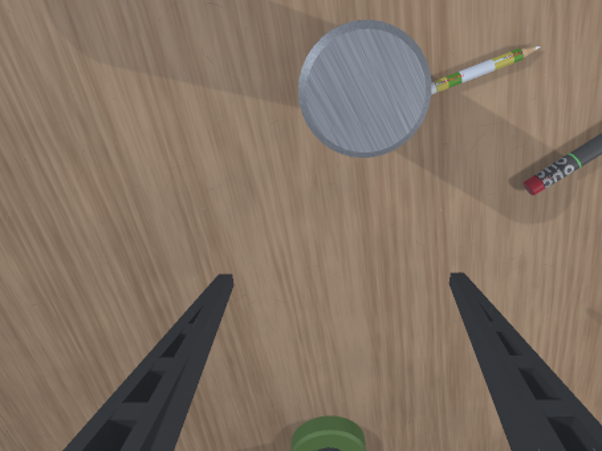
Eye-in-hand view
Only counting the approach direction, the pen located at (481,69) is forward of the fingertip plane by 20.1 centimeters.
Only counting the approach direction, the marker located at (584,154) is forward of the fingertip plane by 19.8 centimeters.
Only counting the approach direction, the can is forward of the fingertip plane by 8.4 centimeters.
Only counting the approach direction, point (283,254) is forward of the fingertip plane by 19.6 centimeters.
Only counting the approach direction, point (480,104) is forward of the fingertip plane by 20.9 centimeters.
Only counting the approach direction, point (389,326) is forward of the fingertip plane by 19.6 centimeters.
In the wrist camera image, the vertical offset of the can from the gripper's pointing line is 4.7 centimeters up.
